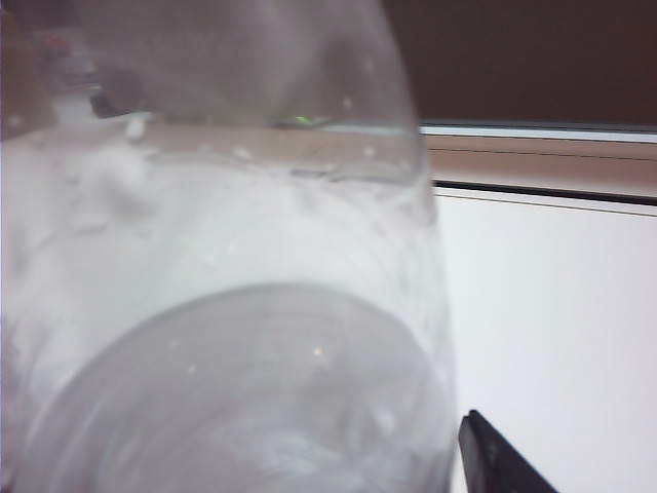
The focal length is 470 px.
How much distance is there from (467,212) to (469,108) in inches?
7.39

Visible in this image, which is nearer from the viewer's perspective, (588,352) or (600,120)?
(588,352)

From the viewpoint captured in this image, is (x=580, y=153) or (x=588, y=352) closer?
(x=588, y=352)

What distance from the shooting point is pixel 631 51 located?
42.7 centimetres

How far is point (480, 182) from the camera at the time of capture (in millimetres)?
433

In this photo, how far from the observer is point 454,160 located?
1.586 ft

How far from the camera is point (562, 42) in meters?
0.447

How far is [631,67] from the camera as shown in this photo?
0.435 m

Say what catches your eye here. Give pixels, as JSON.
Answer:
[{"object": "bottle", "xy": [227, 309]}]

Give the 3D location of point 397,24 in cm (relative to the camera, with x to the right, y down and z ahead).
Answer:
(6.7, -23.5, 49.9)

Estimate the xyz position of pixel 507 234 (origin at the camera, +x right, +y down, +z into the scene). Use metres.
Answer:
(0.130, -0.008, 0.350)

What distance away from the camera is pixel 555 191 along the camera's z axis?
15.85 inches

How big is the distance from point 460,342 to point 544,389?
1.90 inches

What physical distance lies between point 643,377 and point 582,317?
4.7cm

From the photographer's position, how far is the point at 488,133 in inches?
21.06

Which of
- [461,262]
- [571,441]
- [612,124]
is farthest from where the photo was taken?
[612,124]

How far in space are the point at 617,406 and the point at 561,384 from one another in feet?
0.080

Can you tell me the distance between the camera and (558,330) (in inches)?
10.20
